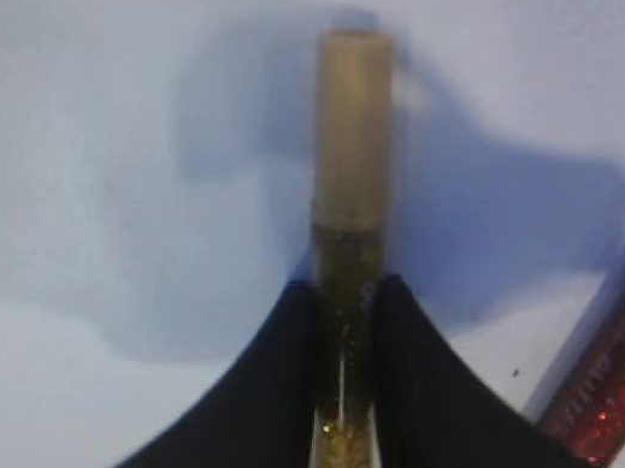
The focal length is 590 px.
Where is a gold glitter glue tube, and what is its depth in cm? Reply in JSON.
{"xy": [357, 58], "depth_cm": 9.9}
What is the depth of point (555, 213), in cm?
11.2
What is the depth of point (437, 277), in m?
0.117
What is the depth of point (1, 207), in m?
0.111
